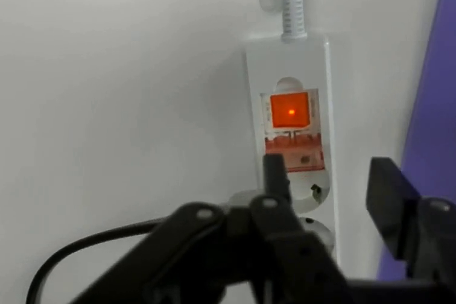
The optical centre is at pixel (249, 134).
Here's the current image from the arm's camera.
- With axes x right, y down, z forward, give the vector in inches that goes from the camera to the red-orange switch.
= (0.9, -0.4, 10.2)
